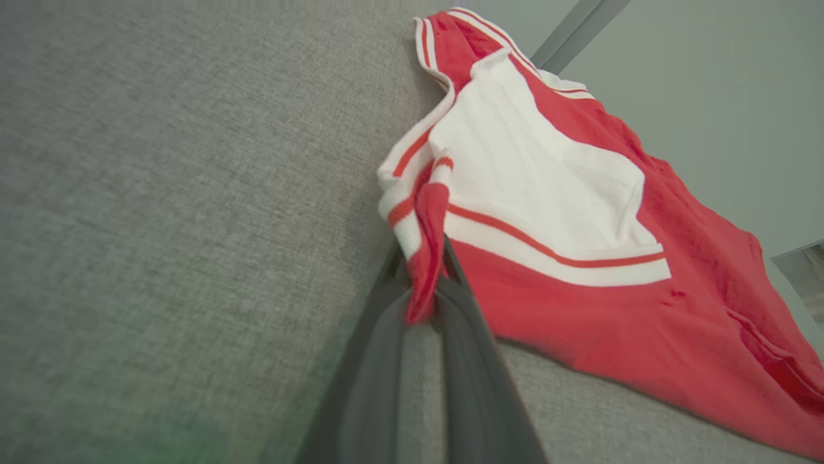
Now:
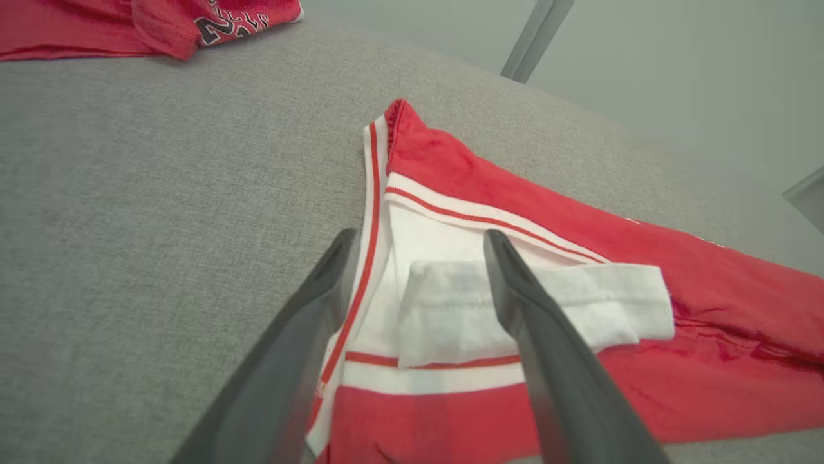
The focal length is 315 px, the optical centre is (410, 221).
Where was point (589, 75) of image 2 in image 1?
[614, 96]
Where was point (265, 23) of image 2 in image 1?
out of view
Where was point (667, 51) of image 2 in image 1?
[703, 91]
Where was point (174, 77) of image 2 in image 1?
out of view
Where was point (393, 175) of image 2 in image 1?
moved
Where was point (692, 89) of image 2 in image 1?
[714, 138]
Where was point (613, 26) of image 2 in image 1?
[656, 49]
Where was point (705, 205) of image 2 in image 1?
hidden
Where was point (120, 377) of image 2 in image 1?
out of view
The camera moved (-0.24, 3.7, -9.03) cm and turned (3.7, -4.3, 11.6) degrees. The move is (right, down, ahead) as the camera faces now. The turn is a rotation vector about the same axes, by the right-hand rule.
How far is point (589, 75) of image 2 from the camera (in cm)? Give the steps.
Match in image 1: (614, 96)
Lens distortion: small
With the camera's turn undone = (614, 96) rotated by (-3.7, 4.3, -11.6) degrees = (614, 72)
Parallax in x = 614 - 589 = 25 px
Pixels from centre = 614 - 410 = 204 px
Depth = (focal length * move right - pixels from centre * move ahead) / parallax = (315 * (-0.24) - 204 * (-9.03)) / 25 = (-75.6 - (-1842.12)) / 25 = 1766.52 / 25 = 70.7 cm
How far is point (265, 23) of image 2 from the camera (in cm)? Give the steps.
Match in image 1: out of view, so can't triangulate
Depth by eye: about 25.1 cm
